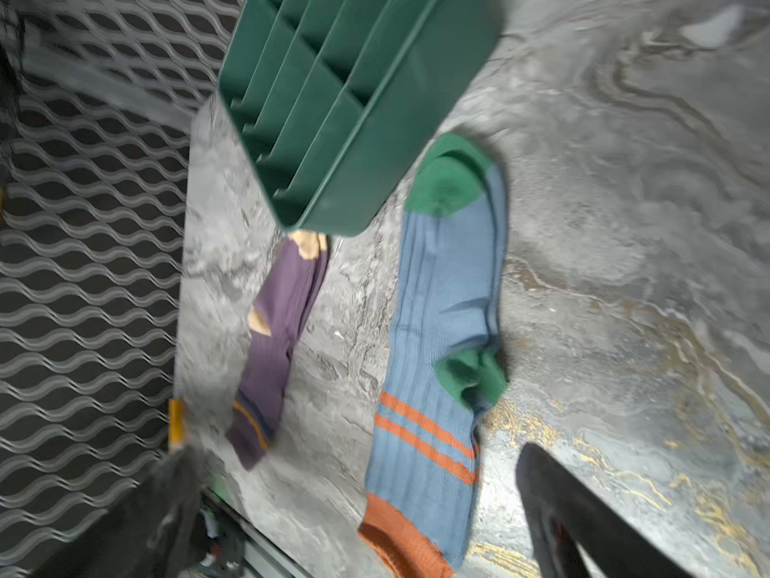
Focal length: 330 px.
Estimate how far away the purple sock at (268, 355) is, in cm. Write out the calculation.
Actual span ≈ 26.9 cm
Endpoints: (238, 455), (300, 253)
Apparent span = √((300 - 238)² + (455 - 253)²) = 211 px
Depth = focal length × actual span / apparent span = 330 × 26.9 / 211 = 42.1 cm
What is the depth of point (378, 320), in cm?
31.4
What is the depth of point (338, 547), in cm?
32.6
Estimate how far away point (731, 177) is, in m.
0.159
